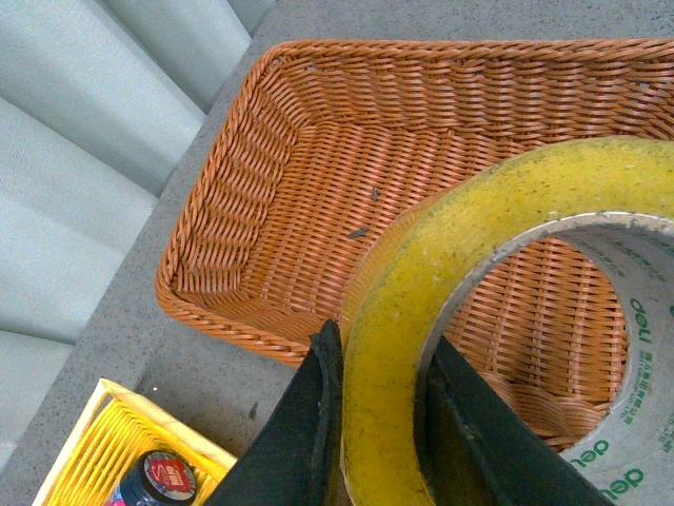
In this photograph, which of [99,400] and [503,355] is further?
[99,400]

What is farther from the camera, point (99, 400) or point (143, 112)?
point (143, 112)

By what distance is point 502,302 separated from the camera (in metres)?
0.27

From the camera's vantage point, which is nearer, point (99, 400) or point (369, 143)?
point (99, 400)

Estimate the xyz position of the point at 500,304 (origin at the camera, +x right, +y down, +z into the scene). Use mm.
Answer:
(106, 29, 271)

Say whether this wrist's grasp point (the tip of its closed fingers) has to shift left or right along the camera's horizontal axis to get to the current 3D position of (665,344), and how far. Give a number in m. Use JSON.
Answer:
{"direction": "right", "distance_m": 0.083}

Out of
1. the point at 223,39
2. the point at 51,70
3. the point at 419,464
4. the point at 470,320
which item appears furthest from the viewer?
the point at 223,39

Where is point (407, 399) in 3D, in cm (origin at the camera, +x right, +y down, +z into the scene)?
(1.3, 2.7, 8.0)

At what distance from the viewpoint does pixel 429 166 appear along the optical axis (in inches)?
12.91

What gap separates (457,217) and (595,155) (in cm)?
2.9

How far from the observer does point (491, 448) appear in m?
0.06

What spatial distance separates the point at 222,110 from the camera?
0.47 metres

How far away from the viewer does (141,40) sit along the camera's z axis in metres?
0.40

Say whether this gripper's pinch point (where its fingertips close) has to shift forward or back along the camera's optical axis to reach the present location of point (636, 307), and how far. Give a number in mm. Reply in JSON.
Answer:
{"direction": "forward", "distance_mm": 23}

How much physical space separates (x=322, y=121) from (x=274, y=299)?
0.17 metres

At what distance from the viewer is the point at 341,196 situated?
349 mm

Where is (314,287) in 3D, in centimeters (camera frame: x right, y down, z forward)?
(-1.7, 2.1, 32.5)

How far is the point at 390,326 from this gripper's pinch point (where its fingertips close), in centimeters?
2.3

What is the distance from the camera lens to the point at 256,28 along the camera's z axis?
498mm

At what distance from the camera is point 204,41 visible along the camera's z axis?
1.488ft

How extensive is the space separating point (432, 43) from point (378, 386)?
286 millimetres

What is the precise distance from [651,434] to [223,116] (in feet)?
1.49

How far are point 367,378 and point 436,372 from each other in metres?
0.01

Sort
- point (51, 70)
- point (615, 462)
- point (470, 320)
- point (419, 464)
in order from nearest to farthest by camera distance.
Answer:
point (419, 464) < point (615, 462) < point (470, 320) < point (51, 70)

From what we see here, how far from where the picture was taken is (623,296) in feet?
0.42

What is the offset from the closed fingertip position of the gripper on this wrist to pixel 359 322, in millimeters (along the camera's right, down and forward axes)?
(-6, -7, -22)

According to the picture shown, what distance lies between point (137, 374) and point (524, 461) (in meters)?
0.37
